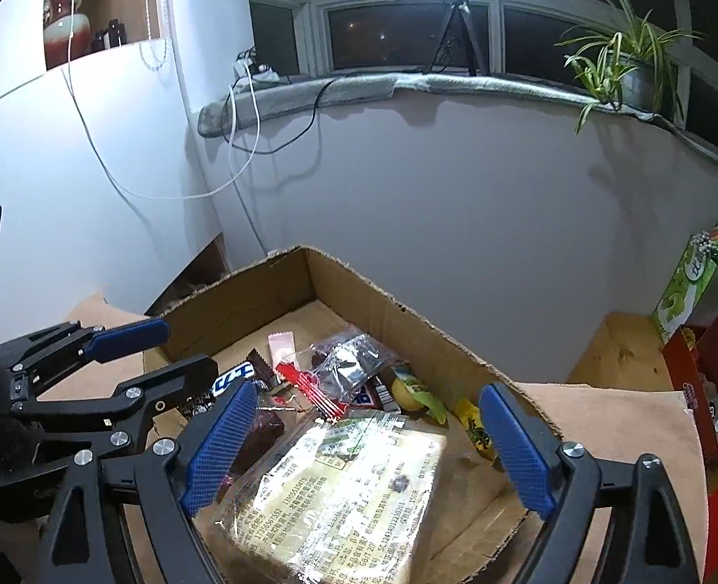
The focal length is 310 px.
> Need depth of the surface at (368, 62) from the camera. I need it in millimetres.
1028 millimetres
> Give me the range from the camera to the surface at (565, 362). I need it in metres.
0.683 metres
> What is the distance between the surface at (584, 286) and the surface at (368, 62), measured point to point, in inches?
44.6 inches
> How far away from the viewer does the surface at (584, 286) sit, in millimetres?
540 millimetres
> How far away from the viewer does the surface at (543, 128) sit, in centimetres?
39.2 centimetres
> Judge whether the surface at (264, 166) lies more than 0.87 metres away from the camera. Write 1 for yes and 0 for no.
0
